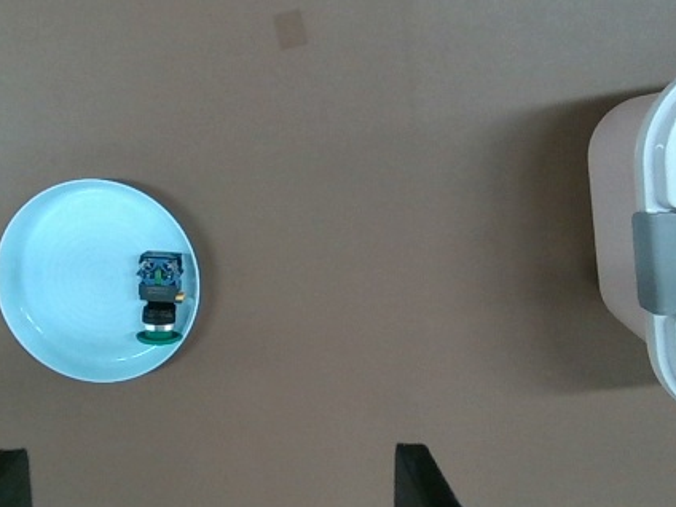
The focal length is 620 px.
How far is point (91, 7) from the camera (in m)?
0.52
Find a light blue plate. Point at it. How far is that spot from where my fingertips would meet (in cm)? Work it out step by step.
Where the fingertips would meet: at (216, 457), depth ≈ 16.4 cm
Light blue plate: at (70, 247), depth ≈ 55.6 cm
Forward = object depth - fingertip depth = 55.6 - 16.4 = 39.2 cm
Right of the fingertips ≈ -15.6 cm
Down from the fingertips ≈ -4.0 cm
Total distance = sqrt(forward^2 + right^2 + down^2) = sqrt(39.2^2 + (-15.6)^2 + (-4.0)^2) = 42.4 cm
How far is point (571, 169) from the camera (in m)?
0.52
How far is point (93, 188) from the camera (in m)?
0.54
